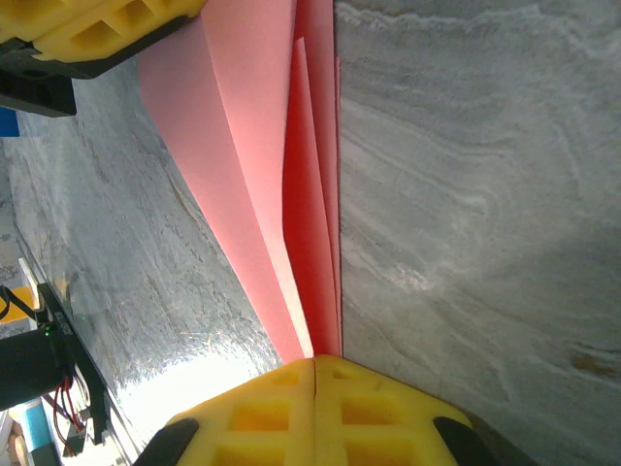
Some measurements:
Q: What is the vertical displacement of the paper at (245, 145) from the gripper axis in the end effector's frame?
A: 5.0 cm up.
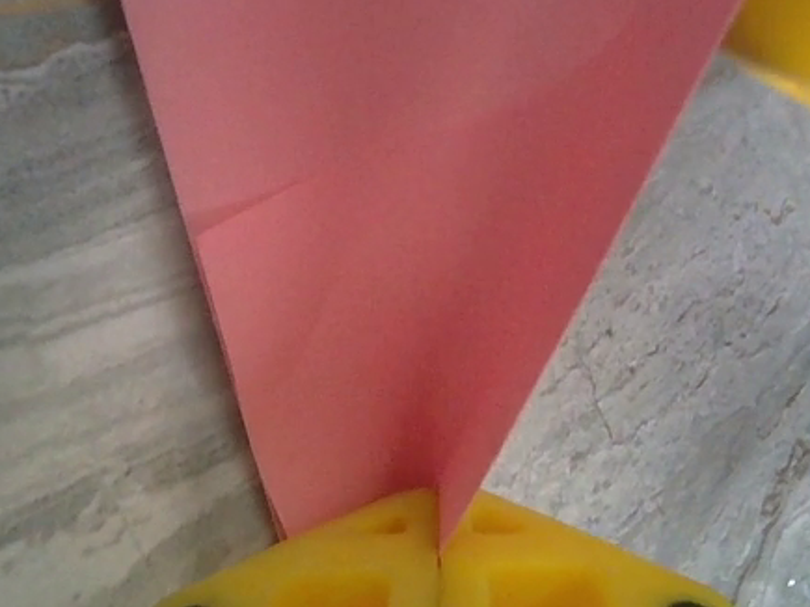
Q: What is the vertical displacement of the pink paper sheet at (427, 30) from the gripper axis in the end effector's frame?
A: 5.9 cm up.
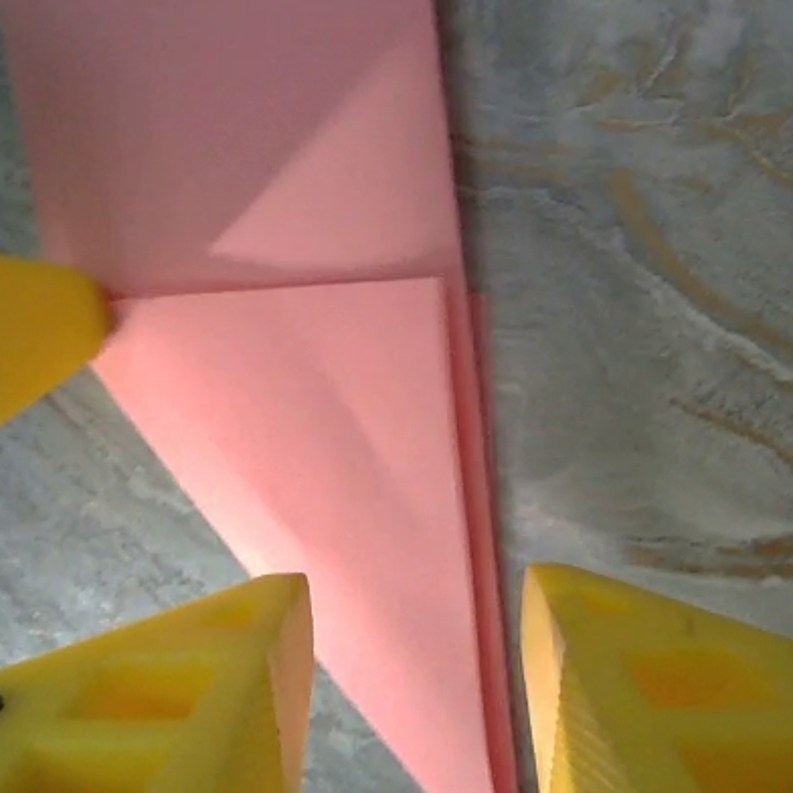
Q: What is the vertical displacement of the pink sheet at (215, 5) from the gripper axis in the end effector's frame?
A: 6.2 cm up.
